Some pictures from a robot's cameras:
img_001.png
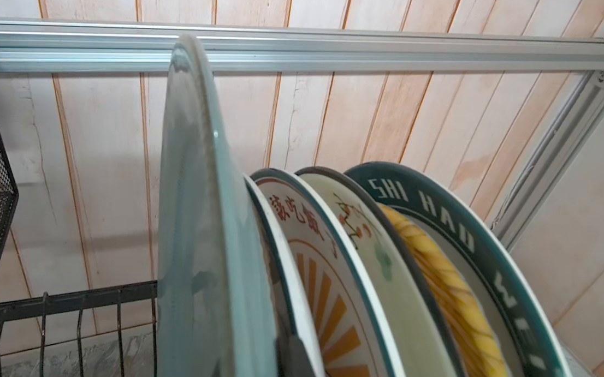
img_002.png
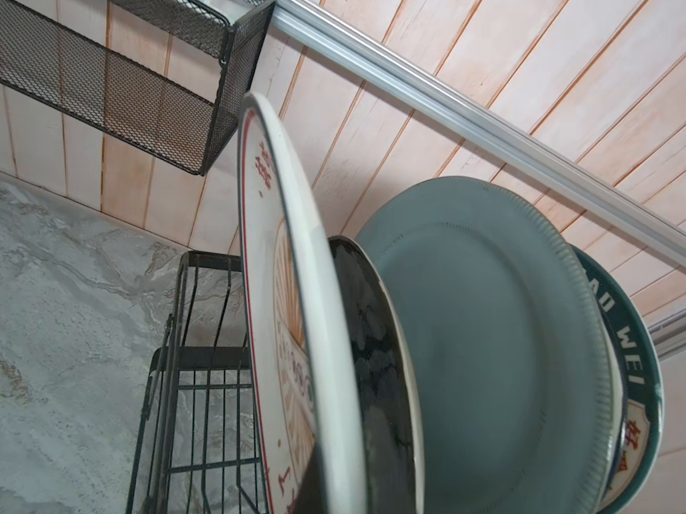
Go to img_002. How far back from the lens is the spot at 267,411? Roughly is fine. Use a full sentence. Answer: The image puts the spot at 267,411 at a depth of 20 centimeters.
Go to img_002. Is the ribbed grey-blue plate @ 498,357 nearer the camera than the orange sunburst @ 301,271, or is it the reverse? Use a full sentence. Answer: Comparing the ribbed grey-blue plate @ 498,357 and the orange sunburst @ 301,271, the smaller distance from the camera belongs to the orange sunburst.
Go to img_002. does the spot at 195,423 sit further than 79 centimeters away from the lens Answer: No
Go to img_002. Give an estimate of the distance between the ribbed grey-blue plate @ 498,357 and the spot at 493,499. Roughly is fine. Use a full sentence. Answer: Measured in 3D, the distance from the ribbed grey-blue plate @ 498,357 to the spot at 493,499 is 6 centimeters.
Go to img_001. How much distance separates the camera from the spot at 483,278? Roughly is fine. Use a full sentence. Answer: The range from the camera to the spot at 483,278 is 16 centimeters.
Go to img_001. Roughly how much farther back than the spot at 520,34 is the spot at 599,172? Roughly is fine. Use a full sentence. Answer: Relative to the camera, the spot at 599,172 is deeper than the spot at 520,34 by 12 centimeters.
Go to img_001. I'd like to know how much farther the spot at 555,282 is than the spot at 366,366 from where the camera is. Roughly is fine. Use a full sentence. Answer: The offset in depth of the spot at 555,282 relative to the spot at 366,366 is 57 centimeters.
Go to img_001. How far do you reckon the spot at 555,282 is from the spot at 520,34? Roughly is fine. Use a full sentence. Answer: Measured in 3D, the distance from the spot at 555,282 to the spot at 520,34 is 42 centimeters.
